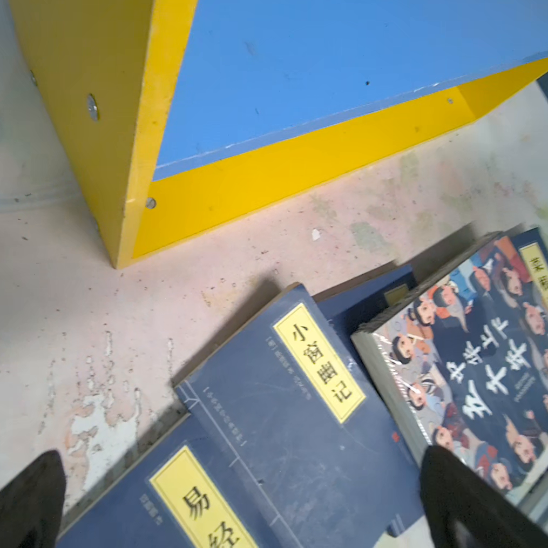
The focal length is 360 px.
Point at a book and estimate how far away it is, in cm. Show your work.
Pixel: (281, 396)
Edge pixels: (243, 481), (373, 390)
Span in pixels = √((373 - 243)² + (481 - 390)²) = 159 px
True span ≈ 12.4 cm
Depth = focal length × true span / span in pixels = 360 × 12.4 / 159 = 28.1 cm
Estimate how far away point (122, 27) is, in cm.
10.5
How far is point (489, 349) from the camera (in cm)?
34.9
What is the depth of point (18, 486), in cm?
7.8
